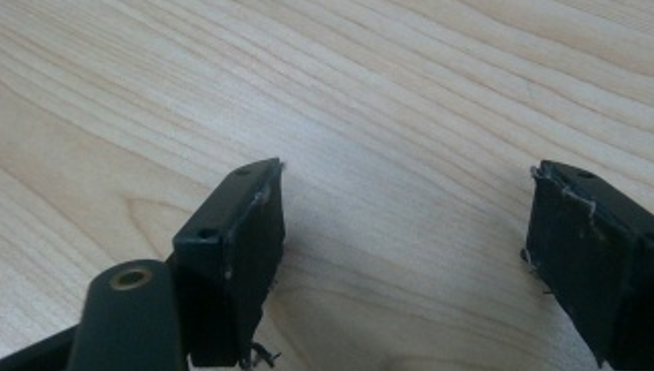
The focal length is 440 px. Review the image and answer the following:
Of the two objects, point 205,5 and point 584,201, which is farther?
point 205,5

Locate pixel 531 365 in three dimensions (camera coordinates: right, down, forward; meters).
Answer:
(0.044, 0.039, 0.092)

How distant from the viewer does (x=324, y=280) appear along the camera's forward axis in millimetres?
104

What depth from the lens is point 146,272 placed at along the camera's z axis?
0.065 meters

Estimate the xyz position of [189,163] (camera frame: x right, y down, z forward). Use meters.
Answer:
(-0.037, -0.006, 0.122)

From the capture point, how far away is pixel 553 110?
0.400 ft

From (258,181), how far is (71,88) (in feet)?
0.290

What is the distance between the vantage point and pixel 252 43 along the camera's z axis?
141mm

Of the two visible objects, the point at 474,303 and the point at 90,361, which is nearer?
the point at 90,361

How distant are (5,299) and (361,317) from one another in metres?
0.082

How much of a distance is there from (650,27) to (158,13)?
6.45 inches

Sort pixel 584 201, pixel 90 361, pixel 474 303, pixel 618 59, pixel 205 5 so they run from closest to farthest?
pixel 90 361 < pixel 584 201 < pixel 474 303 < pixel 618 59 < pixel 205 5

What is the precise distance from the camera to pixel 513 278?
10.1 cm

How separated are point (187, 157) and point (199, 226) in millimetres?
59

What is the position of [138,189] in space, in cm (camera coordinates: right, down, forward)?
(-4.9, 0.1, 11.9)

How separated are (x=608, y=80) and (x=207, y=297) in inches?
5.05

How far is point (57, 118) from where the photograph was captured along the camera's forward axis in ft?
0.434

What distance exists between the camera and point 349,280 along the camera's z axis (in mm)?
103

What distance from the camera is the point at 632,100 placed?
122 millimetres

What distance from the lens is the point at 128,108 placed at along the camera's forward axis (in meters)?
0.132

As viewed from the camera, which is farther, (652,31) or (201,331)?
(652,31)

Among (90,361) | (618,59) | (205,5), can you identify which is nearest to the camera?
(90,361)

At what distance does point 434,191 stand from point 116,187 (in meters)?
0.083
